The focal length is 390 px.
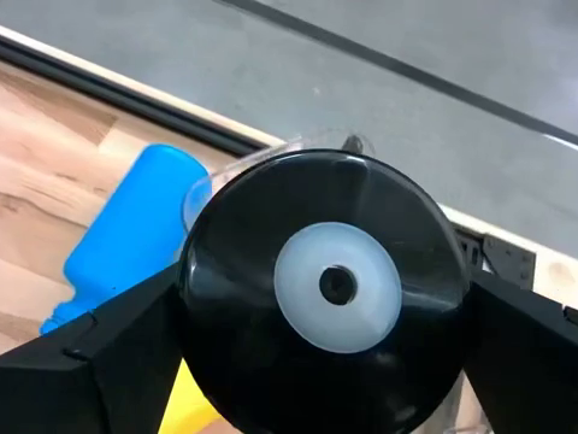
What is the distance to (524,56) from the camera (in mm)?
1856

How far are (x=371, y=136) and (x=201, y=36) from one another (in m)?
0.79

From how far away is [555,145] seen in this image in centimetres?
166.7

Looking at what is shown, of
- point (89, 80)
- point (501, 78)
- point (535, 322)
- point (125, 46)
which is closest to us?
point (535, 322)

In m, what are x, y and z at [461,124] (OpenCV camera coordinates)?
(0.718, -0.382, 1.617)

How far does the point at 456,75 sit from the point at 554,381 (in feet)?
6.26

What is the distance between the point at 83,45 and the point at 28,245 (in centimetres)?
138.0

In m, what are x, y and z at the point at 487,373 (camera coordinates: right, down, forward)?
(0.043, 0.033, 0.083)

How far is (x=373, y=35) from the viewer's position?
5.656ft

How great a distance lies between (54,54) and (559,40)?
233.1 cm

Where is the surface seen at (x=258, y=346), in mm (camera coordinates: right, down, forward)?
(-7, 28, 84)

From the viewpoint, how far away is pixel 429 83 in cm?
166.9

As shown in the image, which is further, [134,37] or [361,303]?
[134,37]

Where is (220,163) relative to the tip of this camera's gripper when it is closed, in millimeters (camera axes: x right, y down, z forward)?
(-83, -76, 312)

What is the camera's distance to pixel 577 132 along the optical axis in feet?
5.65

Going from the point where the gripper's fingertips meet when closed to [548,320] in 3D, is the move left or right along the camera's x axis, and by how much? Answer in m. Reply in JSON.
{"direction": "right", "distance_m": 0.036}

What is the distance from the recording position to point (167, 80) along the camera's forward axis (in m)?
1.45

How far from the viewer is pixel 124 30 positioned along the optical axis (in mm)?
1501

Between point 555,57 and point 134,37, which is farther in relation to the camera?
point 555,57

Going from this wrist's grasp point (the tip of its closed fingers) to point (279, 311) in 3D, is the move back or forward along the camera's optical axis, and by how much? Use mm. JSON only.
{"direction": "back", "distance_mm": 25}

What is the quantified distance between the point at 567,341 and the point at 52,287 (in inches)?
15.22

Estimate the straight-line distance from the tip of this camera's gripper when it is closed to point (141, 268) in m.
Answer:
0.24

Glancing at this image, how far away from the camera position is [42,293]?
34.5 cm

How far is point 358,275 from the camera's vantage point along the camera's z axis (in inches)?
3.26

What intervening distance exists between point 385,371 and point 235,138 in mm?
371

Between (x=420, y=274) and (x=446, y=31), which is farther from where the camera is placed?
(x=446, y=31)

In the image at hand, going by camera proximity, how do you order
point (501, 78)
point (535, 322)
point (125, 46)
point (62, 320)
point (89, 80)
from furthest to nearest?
1. point (501, 78)
2. point (125, 46)
3. point (89, 80)
4. point (62, 320)
5. point (535, 322)
